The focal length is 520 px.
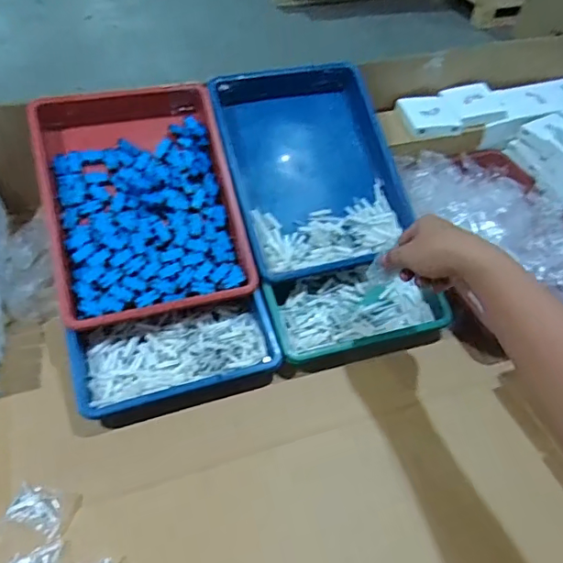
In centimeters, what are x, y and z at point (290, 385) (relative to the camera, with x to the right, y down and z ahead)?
(1.1, 12.8, 63.8)

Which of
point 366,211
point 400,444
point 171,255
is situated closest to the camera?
point 400,444

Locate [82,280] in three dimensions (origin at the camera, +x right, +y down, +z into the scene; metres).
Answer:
(-0.243, -0.002, 0.631)

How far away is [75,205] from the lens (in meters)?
0.667

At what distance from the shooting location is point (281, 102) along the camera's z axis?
778mm

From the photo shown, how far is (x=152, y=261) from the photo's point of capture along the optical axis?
2.145ft

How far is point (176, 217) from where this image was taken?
67.6cm

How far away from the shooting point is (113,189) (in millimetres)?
685

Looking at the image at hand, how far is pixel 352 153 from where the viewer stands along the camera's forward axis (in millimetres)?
782

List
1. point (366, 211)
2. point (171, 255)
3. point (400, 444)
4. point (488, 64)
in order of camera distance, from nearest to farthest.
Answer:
point (400, 444) < point (171, 255) < point (366, 211) < point (488, 64)

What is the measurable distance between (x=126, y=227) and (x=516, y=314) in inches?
18.27

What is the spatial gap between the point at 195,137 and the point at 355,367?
0.376m

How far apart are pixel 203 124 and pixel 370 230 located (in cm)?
27.8

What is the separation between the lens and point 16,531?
1.680ft

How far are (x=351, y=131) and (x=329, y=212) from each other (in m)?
0.151

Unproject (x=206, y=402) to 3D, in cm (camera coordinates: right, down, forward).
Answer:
(-8.9, 14.4, 61.9)

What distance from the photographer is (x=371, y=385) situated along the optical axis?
25.07 inches

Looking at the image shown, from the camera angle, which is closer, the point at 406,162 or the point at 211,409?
the point at 211,409

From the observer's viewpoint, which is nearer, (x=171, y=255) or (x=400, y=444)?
(x=400, y=444)

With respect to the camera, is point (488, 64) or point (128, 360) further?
point (488, 64)

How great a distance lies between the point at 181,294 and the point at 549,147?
2.002ft

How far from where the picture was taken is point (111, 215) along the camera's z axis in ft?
2.203

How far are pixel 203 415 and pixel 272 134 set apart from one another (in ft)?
1.353
